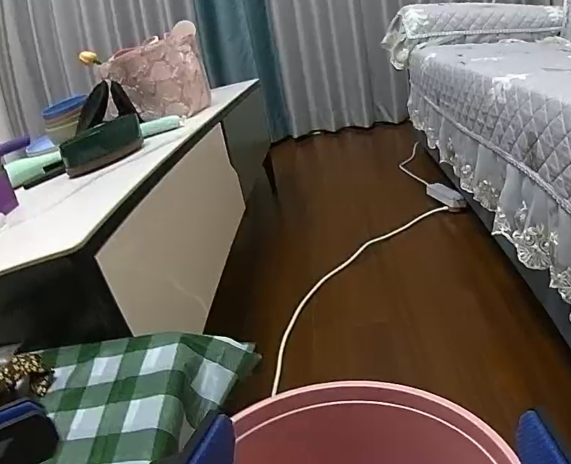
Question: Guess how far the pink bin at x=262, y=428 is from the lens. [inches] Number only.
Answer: 12.1

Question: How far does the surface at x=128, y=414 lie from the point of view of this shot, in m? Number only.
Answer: 0.287

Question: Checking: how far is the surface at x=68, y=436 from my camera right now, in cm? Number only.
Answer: 28.1

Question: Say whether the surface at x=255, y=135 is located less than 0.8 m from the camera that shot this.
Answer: no

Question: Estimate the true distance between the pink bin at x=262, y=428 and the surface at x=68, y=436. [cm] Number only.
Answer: 15.8

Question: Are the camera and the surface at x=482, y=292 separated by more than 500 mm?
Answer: yes

